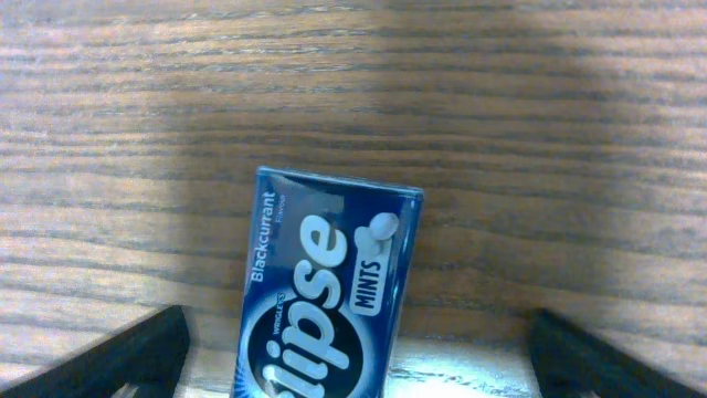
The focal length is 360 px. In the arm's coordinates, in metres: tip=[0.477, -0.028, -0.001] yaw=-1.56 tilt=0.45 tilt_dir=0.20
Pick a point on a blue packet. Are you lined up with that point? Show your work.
Blue packet: at (333, 222)
Spot straight below the gripper: (352, 327)
Offset right in the image ≈ -0.004 m
Offset up in the image ≈ 0.029 m
Image right, in the arm's axes = (cos(yaw), sin(yaw)) = (cos(-1.56), sin(-1.56)) = (0.011, -1.000)
Image up, in the arm's axes = (-sin(yaw), cos(yaw)) = (1.000, 0.011)
Move = offset right × image right + offset up × image up = -0.004 × (0.011, -1.000) + 0.029 × (1.000, 0.011) = (0.029, 0.004) m
Goal = tip + move = (0.477, -0.028) + (0.029, 0.004) = (0.506, -0.024) m
Distance to move = √(0.029² + 0.004²) = 0.029 m
Lined up (within 0.02 m)? 0.029 ≥ 0.02, so no
